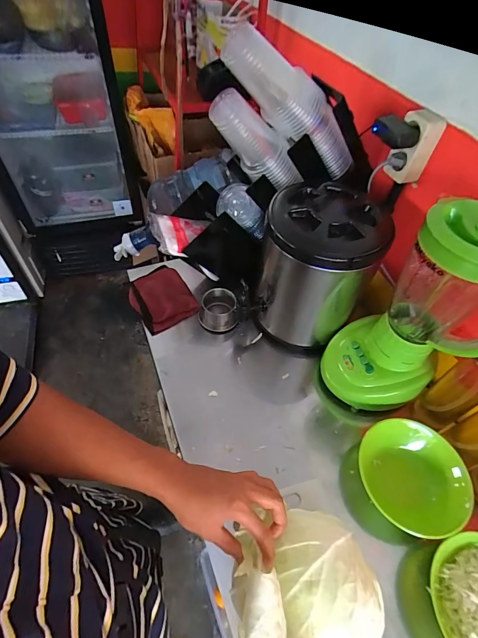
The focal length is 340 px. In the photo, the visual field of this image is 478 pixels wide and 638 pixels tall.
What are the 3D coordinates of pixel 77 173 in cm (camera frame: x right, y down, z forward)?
(-70.3, -63.4, 146.8)

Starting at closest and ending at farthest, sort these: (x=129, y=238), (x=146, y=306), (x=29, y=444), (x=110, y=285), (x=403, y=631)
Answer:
1. (x=29, y=444)
2. (x=403, y=631)
3. (x=146, y=306)
4. (x=129, y=238)
5. (x=110, y=285)

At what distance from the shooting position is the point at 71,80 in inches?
53.20

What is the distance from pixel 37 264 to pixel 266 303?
1.463 m

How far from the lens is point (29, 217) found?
148.1 centimetres

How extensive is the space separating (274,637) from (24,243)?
1.755 metres

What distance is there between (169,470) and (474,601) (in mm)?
438

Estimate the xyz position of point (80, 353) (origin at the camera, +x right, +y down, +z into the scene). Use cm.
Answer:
(-78.8, 17.0, 167.7)

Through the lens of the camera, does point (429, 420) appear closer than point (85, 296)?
Yes

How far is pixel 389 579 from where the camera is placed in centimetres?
51.9

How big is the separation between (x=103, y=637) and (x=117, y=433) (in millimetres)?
184

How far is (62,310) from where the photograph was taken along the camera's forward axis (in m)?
1.767

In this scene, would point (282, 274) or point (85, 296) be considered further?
point (85, 296)

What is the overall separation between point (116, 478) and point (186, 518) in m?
0.098

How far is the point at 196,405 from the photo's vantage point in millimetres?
655

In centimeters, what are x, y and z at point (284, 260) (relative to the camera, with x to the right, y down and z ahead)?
(8.4, -10.7, 62.1)

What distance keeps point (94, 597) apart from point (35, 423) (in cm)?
17.2

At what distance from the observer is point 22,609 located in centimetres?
23.6

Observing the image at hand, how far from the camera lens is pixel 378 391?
0.610m

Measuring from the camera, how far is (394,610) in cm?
48.7

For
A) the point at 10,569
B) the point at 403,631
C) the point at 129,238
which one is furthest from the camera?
the point at 129,238

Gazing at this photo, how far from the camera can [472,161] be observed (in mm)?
567
